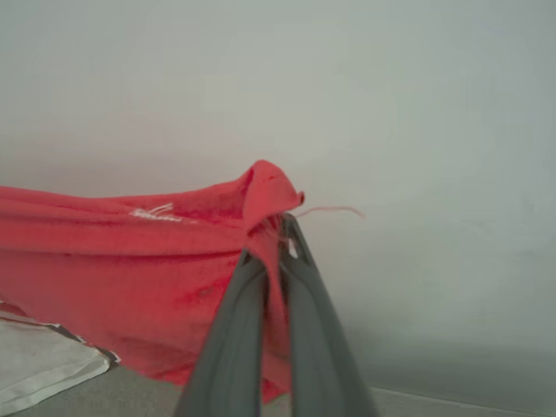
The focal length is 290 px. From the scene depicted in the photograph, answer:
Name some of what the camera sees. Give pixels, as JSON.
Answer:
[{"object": "loose thread", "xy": [332, 209]}]

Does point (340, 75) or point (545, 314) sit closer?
point (340, 75)

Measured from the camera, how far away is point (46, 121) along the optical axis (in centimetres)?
23.6

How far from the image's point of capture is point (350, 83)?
181 mm

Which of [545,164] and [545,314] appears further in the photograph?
[545,314]

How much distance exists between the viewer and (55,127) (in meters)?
0.239

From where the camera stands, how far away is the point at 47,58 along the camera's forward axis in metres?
0.202

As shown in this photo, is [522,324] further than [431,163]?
Yes

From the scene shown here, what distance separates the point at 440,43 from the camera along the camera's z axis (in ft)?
0.568

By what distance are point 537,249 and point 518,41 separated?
169mm

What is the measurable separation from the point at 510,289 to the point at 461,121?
0.189 m

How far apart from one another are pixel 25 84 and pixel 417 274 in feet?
1.255

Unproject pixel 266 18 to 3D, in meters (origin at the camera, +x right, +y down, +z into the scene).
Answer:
(-0.009, -0.153, 0.224)

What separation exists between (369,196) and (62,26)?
1.007 ft

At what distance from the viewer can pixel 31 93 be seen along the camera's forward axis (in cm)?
22.2

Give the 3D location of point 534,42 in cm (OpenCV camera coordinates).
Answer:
(15.5, -10.0, 16.3)

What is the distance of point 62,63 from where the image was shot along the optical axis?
0.666ft

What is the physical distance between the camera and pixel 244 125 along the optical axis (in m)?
0.211
